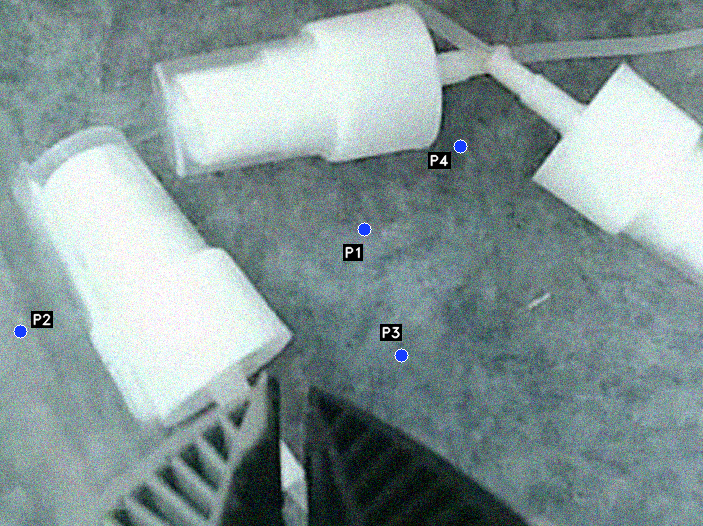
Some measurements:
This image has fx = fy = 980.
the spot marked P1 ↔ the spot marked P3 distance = 2.0 cm
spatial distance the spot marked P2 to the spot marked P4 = 7.1 cm
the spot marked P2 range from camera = 14.2 cm
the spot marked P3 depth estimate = 14.6 cm
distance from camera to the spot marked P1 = 15.0 cm
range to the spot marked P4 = 15.4 cm
